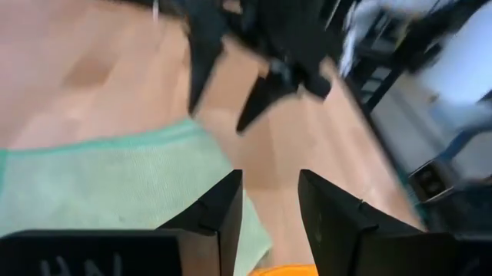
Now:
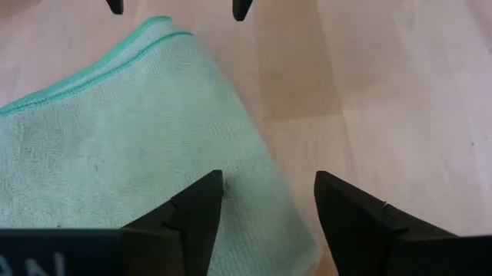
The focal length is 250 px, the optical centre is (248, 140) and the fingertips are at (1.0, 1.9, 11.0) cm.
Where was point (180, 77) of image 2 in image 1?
[204, 154]
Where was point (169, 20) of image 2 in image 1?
[199, 124]
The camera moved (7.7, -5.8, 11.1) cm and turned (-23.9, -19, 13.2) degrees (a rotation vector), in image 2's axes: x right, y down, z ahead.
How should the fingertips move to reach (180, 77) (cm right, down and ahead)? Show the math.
In image 1: (204, 154)
Lens distortion: small
Corrected for the turn = (204, 154) rotated by (23.9, 19, -13.2) degrees = (280, 46)
Disparity in x = 280 − 180 = 100 px
Pixels from centre = 280 − 248 = 32 px
Depth = (focal length × move right − pixels from centre × move ahead) / disparity = (250 × 7.7 − 32 × 11.1) / 100 = (1925 − 355.2) / 100 = 1569.8 / 100 = 15.7 cm
Right of the camera = (x − centre x) × depth / focal length = (180 − 248) × 15.7 / 250 = -4.3 cm
Down from the camera = (y − centre y) × depth / focal length = (77 − 140) × 15.7 / 250 = -4.0 cm
From the fingertips = (right, down, depth) − fingertips = (-4.3, -4.0, 15.7) − (1.0, 1.9, 11.0) = (-5.3, -5.9, 4.7) cm
Is that point where the fingertips would close? no
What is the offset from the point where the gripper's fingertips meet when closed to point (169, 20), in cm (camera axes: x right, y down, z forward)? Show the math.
In image 1: (199, 124)
Lens distortion: small
Corrected for the turn = (199, 124) rotated by (23.9, 19, -13.2) degrees = (267, 14)
Disparity in x = 267 − 169 = 98 px
Pixels from centre = 267 − 248 = 19 px
Depth = (focal length × move right − pixels from centre × move ahead) / disparity = (250 × 7.7 − 19 × 11.1) / 98 = (1925 − 210.9) / 98 = 1714.1 / 98 = 17.5 cm
Right of the camera = (x − centre x) × depth / focal length = (169 − 248) × 17.5 / 250 = -5.5 cm
Down from the camera = (y − centre y) × depth / focal length = (20 − 140) × 17.5 / 250 = -8.4 cm
From the fingertips = (right, down, depth) − fingertips = (-5.5, -8.4, 17.5) − (1.0, 1.9, 11.0) = (-6.5, -10.3, 6.5) cm
Is that point where the fingertips would close? no
